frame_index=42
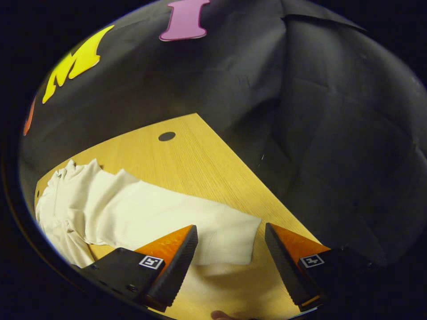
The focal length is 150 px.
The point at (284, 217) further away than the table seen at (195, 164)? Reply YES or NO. NO.
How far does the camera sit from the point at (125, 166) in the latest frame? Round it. Approx. 33 centimetres.
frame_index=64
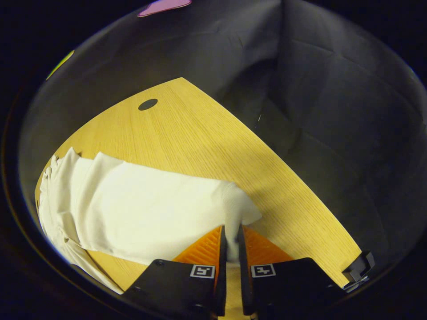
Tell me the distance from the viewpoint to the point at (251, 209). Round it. Approx. 14 centimetres.
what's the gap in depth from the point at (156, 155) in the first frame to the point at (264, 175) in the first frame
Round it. Approx. 42 centimetres.
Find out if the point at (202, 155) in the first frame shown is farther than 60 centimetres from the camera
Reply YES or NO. NO.
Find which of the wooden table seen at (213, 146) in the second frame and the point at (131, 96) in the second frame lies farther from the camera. The point at (131, 96) in the second frame.
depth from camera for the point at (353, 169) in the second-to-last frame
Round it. Approx. 30 centimetres.
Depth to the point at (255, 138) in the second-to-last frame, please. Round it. Approx. 71 centimetres.
